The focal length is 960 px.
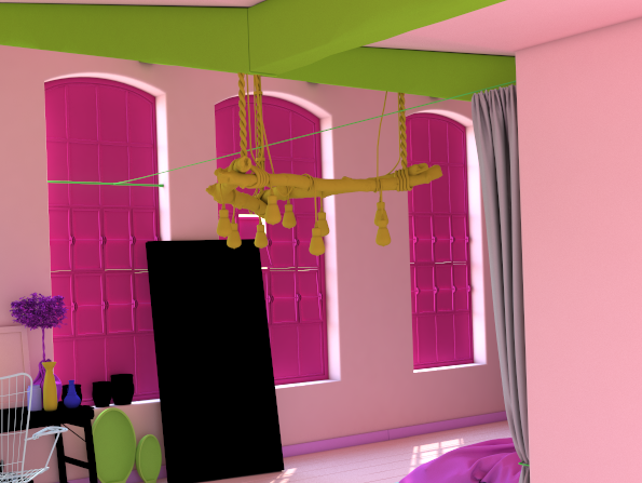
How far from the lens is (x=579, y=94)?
4.82 m

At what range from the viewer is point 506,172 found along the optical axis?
5401mm

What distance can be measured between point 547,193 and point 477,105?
0.71 metres

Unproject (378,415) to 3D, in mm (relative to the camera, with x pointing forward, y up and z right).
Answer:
(10499, -1902, 622)

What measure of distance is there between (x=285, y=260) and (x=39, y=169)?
116 inches

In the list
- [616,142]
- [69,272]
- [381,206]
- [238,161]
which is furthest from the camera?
[69,272]

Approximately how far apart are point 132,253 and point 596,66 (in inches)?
206

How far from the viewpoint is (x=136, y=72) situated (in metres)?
8.77

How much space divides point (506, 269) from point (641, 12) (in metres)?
1.45

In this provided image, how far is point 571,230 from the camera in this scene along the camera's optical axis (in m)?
4.86

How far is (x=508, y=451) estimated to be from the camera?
290 inches

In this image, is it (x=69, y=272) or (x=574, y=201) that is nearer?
(x=574, y=201)

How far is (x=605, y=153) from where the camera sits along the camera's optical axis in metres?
4.71

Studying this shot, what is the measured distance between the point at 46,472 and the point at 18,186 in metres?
2.46

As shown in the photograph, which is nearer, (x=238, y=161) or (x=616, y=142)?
(x=616, y=142)

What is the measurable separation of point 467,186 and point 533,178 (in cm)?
694

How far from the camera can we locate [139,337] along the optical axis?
29.2ft

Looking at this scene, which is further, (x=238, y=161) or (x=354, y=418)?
(x=354, y=418)

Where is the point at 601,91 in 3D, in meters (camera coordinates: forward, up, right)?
(4.74, 0.71, 1.33)

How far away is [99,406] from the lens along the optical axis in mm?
8386

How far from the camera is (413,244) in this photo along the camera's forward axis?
1129 cm

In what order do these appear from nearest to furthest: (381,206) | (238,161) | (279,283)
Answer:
1. (238,161)
2. (381,206)
3. (279,283)

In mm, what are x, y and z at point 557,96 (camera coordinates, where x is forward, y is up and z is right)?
(4922, 716, 1168)
